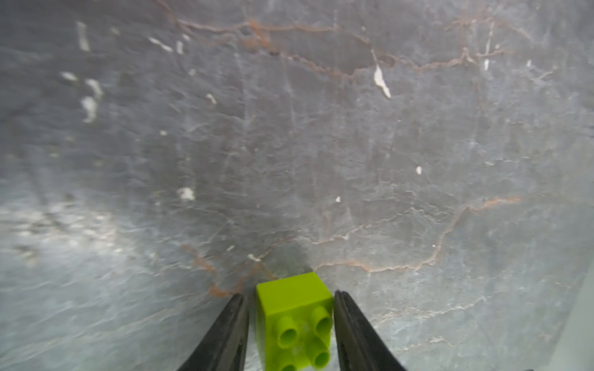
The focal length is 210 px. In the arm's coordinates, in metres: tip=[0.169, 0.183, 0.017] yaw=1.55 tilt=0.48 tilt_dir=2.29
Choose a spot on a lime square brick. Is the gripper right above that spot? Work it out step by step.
Lime square brick: at (294, 300)
Spot straight below the gripper: (292, 303)
Error right in the image ≈ -0.002 m
Error up in the image ≈ 0.007 m
Image right, in the arm's axes = (cos(yaw), sin(yaw)) = (cos(1.55), sin(1.55)) = (0.021, 1.000)
Image up, in the arm's axes = (-sin(yaw), cos(yaw)) = (-1.000, 0.021)
Move = error right · image right + error up · image up = -0.002 · (0.021, 1.000) + 0.007 · (-1.000, 0.021) = (-0.007, -0.002) m
New position = tip + move = (0.169, 0.183) + (-0.007, -0.002) = (0.162, 0.181) m
Length of the move = √((-0.007)² + (-0.002)²) = 0.007 m
Lined up (within 0.02 m)? 0.007 < 0.02, so yes
